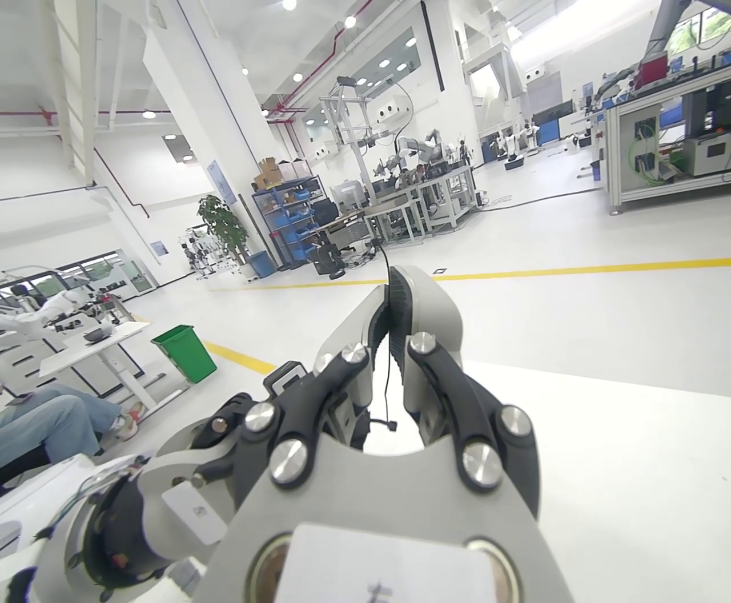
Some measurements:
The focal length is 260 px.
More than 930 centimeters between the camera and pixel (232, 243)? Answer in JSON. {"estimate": false}
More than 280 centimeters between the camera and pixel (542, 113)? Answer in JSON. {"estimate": true}
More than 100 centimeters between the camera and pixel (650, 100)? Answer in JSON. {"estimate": true}
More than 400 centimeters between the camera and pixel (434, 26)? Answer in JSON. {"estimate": true}
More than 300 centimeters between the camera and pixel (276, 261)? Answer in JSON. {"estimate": true}
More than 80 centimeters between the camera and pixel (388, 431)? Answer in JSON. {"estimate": false}
